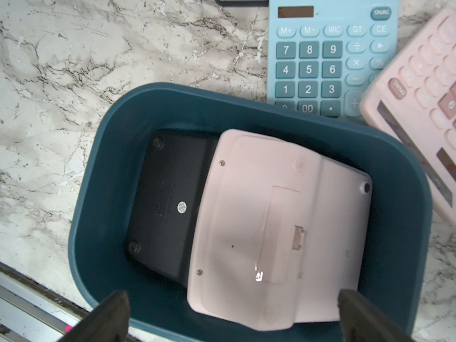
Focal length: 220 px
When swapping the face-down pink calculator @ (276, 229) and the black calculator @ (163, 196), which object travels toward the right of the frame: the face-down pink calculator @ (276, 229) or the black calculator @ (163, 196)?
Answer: The black calculator.
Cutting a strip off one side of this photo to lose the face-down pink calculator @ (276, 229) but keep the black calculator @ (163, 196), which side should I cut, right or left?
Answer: Right.
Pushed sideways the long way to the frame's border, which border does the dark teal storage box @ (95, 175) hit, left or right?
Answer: Right.
